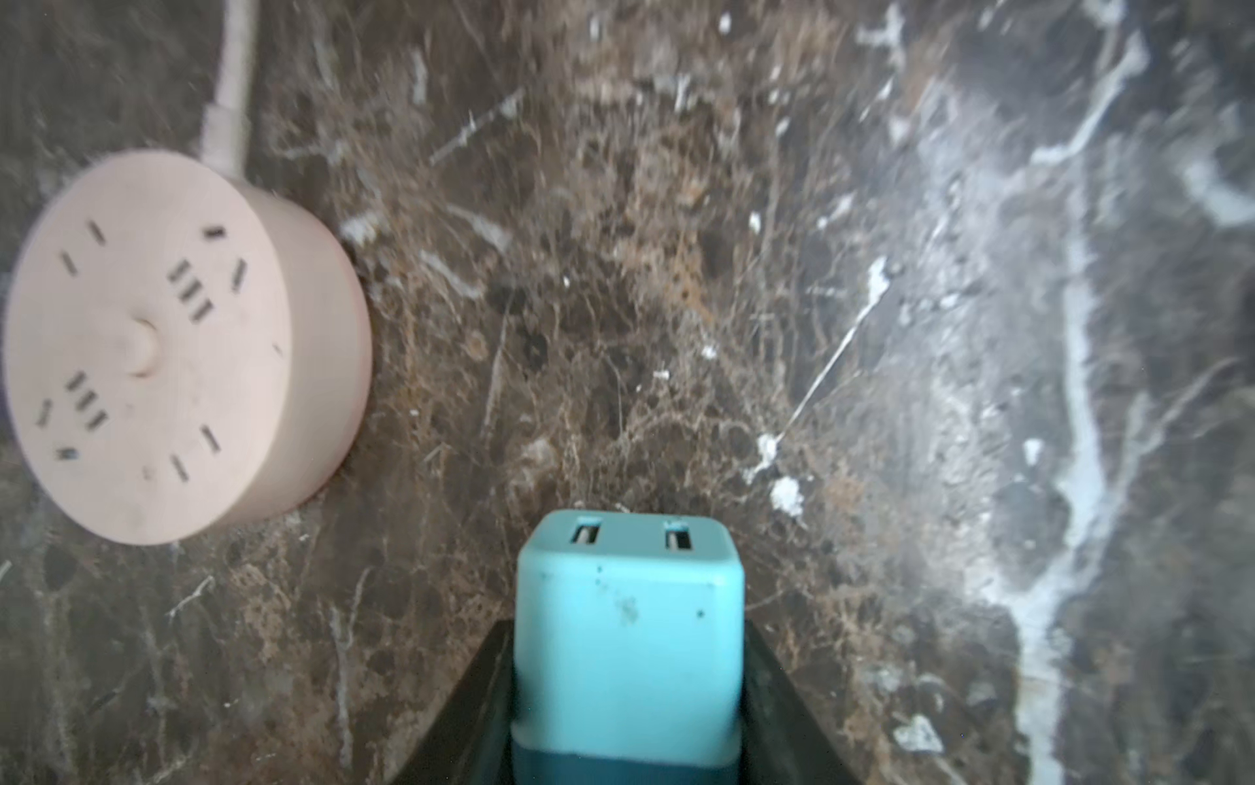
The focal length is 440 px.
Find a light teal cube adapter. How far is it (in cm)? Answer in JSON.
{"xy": [629, 611], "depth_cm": 7.4}
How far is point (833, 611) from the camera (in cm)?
11.4
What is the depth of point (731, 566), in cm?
7.6
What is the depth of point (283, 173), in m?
0.145
